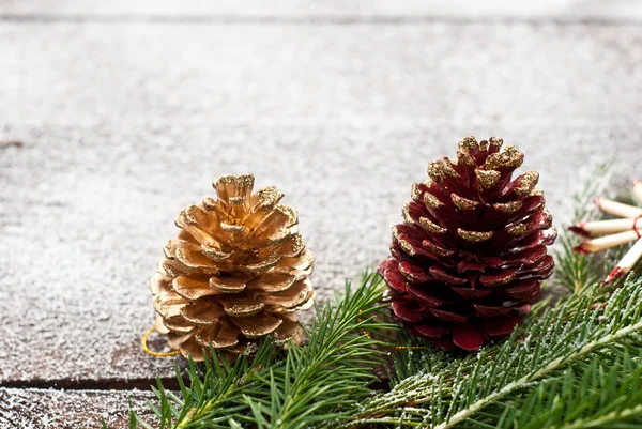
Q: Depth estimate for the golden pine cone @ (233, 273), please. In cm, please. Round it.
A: Close to 32 cm.
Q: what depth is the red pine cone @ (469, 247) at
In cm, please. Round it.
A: Maybe 32 cm.
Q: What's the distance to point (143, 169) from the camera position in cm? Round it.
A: Depth: 44 cm.
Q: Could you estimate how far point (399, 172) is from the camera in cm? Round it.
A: Its depth is about 44 cm.
